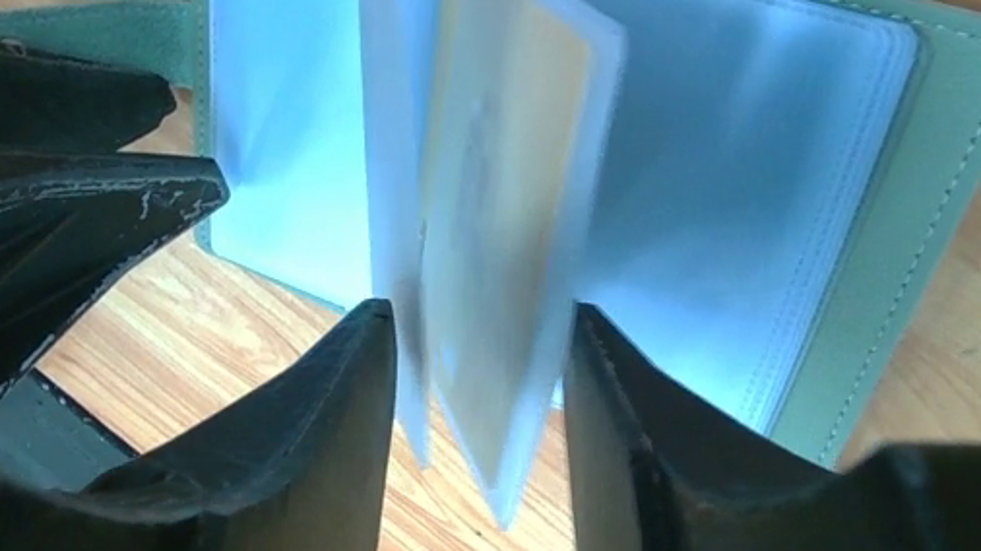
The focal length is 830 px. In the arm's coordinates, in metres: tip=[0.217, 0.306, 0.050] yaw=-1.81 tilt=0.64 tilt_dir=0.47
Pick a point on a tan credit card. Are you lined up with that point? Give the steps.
Tan credit card: pixel (506, 196)
Going straight down, the gripper lands at: (458, 305)
Offset right in the picture ≈ 0.012 m
Offset up in the picture ≈ 0.026 m
Picture right, in the arm's axes = (cos(yaw), sin(yaw)) = (cos(-1.81), sin(-1.81)) = (-0.237, -0.972)
Picture up, in the arm's axes = (-sin(yaw), cos(yaw)) = (0.972, -0.237)
Move = offset right × picture right + offset up × picture up = 0.012 × (-0.237, -0.972) + 0.026 × (0.972, -0.237) = (0.022, -0.018) m
Goal = tip + move = (0.217, 0.306) + (0.022, -0.018) = (0.239, 0.288) m
Length of the move = √(0.022² + (-0.018)²) = 0.028 m
Lined up (within 0.02 m)? 0.028 ≥ 0.02, so no
